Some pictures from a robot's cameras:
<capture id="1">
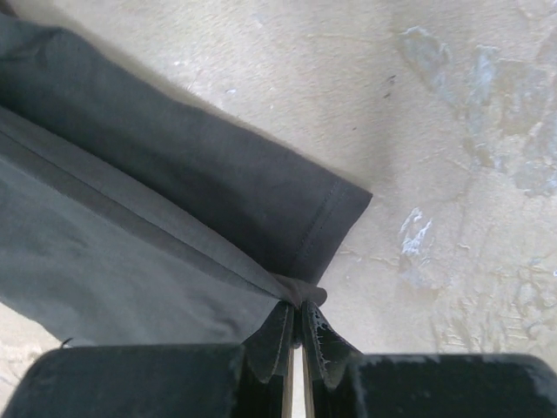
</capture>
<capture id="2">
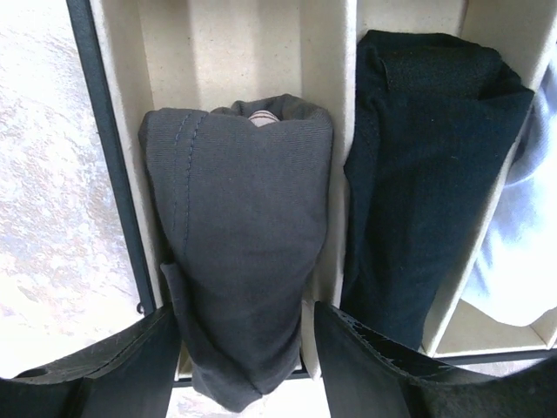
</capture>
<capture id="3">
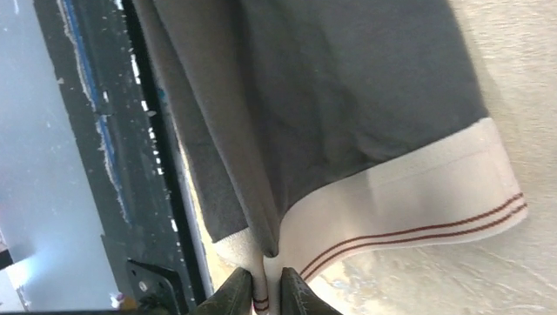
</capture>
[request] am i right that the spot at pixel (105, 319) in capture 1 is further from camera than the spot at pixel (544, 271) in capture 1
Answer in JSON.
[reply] {"answer": true}
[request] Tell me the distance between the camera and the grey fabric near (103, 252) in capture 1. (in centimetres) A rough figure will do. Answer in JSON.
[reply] {"answer_cm": 19}
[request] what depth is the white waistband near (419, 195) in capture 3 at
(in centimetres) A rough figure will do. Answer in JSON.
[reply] {"answer_cm": 15}
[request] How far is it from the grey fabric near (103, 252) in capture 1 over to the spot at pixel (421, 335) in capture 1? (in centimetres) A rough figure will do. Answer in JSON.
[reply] {"answer_cm": 17}
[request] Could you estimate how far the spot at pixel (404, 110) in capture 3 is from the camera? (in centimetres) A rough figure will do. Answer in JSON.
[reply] {"answer_cm": 14}
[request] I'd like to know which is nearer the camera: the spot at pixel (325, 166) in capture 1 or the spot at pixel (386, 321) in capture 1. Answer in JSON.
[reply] {"answer": "spot at pixel (325, 166) in capture 1"}
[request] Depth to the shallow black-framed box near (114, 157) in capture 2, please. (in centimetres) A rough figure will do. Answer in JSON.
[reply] {"answer_cm": 10}
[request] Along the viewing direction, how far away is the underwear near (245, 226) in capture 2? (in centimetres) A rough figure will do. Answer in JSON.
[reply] {"answer_cm": 11}
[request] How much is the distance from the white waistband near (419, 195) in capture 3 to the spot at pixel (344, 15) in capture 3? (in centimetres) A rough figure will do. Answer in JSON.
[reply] {"answer_cm": 7}
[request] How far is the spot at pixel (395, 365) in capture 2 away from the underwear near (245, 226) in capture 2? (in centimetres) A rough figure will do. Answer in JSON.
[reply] {"answer_cm": 5}
